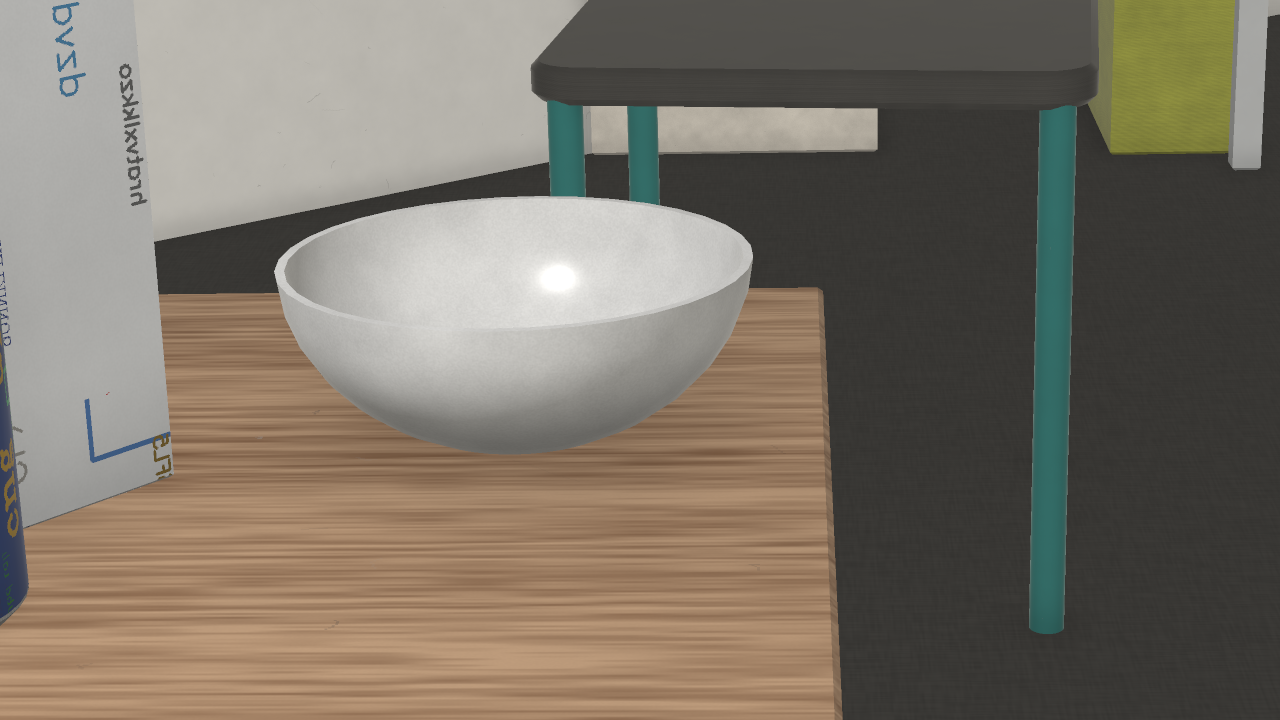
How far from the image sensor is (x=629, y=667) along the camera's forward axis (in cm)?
68.4

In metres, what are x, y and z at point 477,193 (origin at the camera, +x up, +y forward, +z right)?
(0.216, 3.546, -0.211)

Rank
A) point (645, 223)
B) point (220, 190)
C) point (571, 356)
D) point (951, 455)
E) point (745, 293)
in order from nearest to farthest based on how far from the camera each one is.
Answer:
point (571, 356) → point (745, 293) → point (645, 223) → point (951, 455) → point (220, 190)

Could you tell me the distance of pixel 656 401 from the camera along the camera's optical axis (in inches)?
32.12

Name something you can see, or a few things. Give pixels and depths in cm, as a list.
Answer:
- bowl (515, 287): 91.1 cm

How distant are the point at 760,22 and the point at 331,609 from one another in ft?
5.178

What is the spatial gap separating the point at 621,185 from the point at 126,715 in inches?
114.93

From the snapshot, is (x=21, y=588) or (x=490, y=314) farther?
(x=490, y=314)

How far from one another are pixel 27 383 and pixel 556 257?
8.07 inches

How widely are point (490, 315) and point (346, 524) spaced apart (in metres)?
0.145

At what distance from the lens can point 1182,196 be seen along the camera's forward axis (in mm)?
3443

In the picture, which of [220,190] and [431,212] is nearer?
[431,212]

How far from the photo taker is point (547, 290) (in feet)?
2.987

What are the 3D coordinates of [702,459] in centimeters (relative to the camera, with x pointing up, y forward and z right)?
(-3.0, 82.3, 1.9)

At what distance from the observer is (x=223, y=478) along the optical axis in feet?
2.684

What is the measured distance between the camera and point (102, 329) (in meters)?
0.790

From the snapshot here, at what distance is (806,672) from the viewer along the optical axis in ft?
2.226

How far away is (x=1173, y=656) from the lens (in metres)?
2.150
